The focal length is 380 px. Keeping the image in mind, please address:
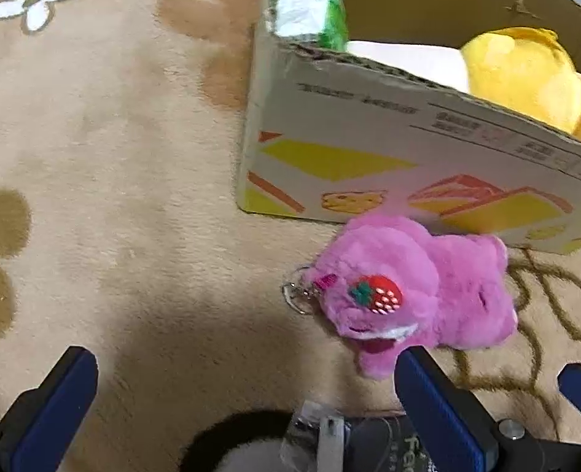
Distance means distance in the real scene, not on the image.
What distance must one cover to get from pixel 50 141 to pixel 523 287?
0.295 meters

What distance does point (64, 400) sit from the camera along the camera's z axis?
0.252ft

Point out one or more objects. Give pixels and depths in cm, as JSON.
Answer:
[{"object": "yellow plush", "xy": [541, 77], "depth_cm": 14.1}, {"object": "flowered blanket", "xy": [19, 139], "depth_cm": 17.1}, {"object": "green packet", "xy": [311, 7], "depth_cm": 13.7}]

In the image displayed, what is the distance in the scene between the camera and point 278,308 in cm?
17.5

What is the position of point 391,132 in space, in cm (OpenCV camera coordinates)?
(3.3, -3.3, 11.5)

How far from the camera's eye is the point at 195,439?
0.147 m

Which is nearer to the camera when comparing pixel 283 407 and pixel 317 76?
pixel 317 76

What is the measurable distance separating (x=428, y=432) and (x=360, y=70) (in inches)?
3.74

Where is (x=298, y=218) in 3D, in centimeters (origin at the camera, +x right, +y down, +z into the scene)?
(0.4, -0.9, 19.2)

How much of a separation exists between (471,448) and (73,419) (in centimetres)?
9.8

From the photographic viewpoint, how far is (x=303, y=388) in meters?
0.165

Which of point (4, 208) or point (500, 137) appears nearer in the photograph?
point (500, 137)

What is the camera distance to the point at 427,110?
0.336ft

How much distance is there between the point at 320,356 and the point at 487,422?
105mm

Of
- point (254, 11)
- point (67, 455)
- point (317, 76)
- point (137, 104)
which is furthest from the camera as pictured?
point (254, 11)

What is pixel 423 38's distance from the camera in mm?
229

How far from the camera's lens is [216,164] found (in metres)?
0.191

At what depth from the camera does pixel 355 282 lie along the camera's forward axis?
141 mm
